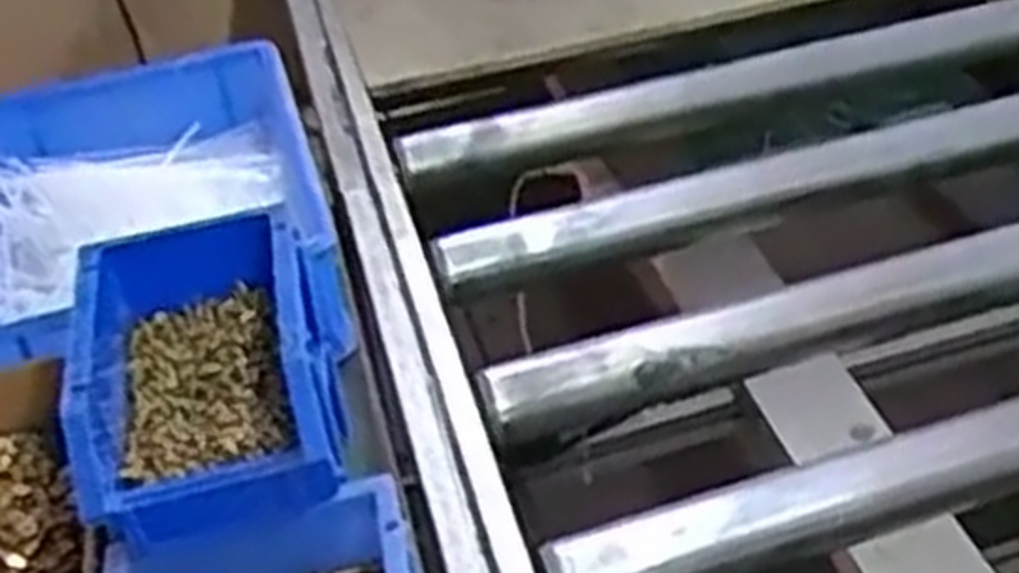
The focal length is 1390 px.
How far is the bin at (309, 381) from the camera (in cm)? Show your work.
Edge pixels: (208, 221), (206, 530)
True size ≈ 14.1 cm
Size in pixels = √((208 − 206)² + (530 − 221)²) = 309 px
Distance from the camera = focal length × true size / size in pixels = 1390 × 14.1 / 309 = 63.4 cm
